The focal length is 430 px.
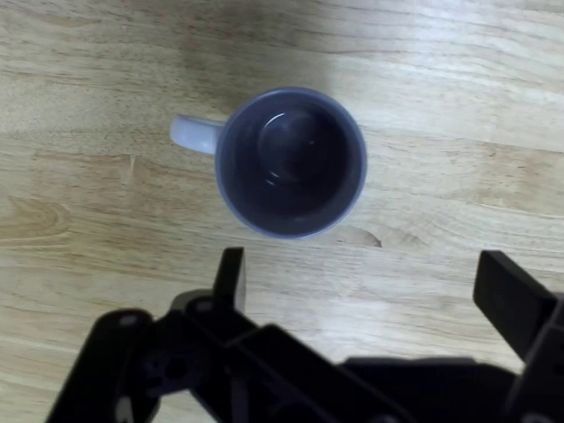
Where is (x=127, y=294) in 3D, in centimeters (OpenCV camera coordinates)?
(-14.4, 7.8, 40.1)

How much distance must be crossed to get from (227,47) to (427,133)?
0.177 m

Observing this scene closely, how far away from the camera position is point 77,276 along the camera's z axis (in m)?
0.398

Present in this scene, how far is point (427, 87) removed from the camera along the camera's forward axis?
13.65 inches

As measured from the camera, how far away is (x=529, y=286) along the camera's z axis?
0.419ft

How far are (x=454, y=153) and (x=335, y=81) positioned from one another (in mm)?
115

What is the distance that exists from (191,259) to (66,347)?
0.157 m

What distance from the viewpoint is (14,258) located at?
0.395 meters

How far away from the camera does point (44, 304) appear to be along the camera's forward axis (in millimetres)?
406

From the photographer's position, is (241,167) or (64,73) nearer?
(241,167)

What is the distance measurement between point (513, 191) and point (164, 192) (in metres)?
0.298

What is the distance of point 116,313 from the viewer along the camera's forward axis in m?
0.108

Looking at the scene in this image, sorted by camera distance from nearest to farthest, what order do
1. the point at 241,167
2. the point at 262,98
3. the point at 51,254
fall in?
1. the point at 262,98
2. the point at 241,167
3. the point at 51,254

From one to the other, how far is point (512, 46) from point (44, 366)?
507 mm

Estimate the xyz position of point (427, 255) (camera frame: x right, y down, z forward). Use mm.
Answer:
(129, 39, 382)

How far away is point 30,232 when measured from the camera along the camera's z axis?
38.9 cm

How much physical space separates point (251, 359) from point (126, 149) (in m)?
0.317

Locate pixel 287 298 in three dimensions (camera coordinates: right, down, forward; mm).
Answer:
(5, 81, 397)

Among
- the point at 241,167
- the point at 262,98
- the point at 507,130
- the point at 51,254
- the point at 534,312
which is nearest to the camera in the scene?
the point at 534,312

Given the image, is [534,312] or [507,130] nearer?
[534,312]

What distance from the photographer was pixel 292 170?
0.364 m

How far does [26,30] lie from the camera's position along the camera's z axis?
0.346 meters

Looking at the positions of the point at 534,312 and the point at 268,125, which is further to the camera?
the point at 268,125
